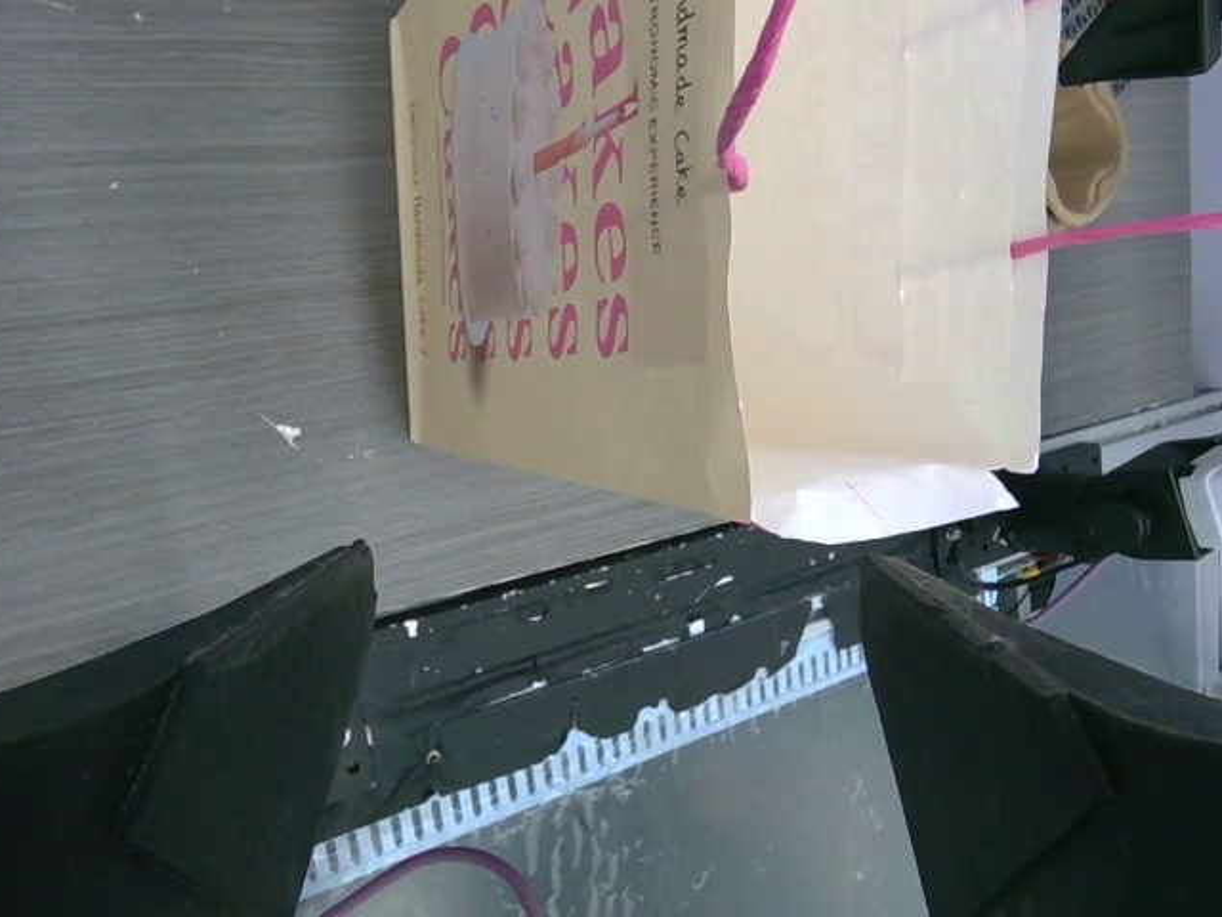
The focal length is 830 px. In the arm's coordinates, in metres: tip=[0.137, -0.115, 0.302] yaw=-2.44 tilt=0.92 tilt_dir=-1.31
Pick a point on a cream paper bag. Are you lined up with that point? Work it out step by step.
Cream paper bag: at (625, 287)
Where the gripper would land if lowered straight down: (333, 462)
Error right in the picture: about 0.040 m
Error up in the picture: about 0.059 m
Picture right, in the arm's axes = (cos(yaw), sin(yaw)) = (cos(-2.44), sin(-2.44)) = (-0.764, -0.645)
Picture up, in the arm's axes = (-sin(yaw), cos(yaw)) = (0.645, -0.764)
Move = error right * picture right + error up * picture up = 0.040 * (-0.764, -0.645) + 0.059 * (0.645, -0.764) = (0.007, -0.071) m
New position = tip + move = (0.137, -0.115) + (0.007, -0.071) = (0.144, -0.186) m
Length of the move = sqrt(0.007^2 + (-0.071)^2) = 0.071 m
Lined up (within 0.02 m)? 0.071 >= 0.02, so no
